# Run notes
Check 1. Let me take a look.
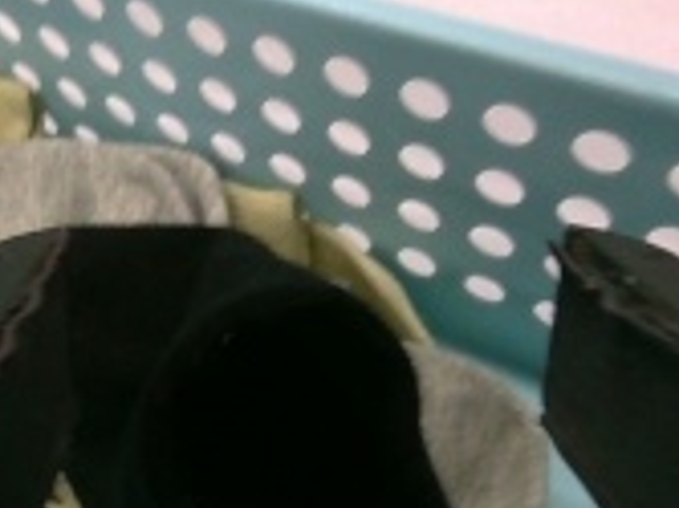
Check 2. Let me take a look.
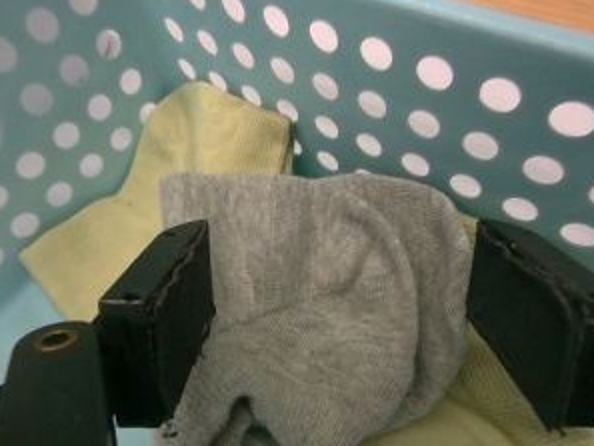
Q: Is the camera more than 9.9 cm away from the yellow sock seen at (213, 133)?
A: Yep.
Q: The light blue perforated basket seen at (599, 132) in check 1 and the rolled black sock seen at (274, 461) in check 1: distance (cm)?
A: 8 cm.
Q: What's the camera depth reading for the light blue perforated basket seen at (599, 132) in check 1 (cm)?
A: 14 cm.
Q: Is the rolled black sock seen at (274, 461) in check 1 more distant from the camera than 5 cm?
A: Yep.
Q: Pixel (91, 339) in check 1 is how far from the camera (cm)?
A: 12 cm.
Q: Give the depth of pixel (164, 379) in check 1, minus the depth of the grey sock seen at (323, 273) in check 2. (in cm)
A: -3 cm.
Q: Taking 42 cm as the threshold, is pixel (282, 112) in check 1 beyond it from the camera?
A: Nope.
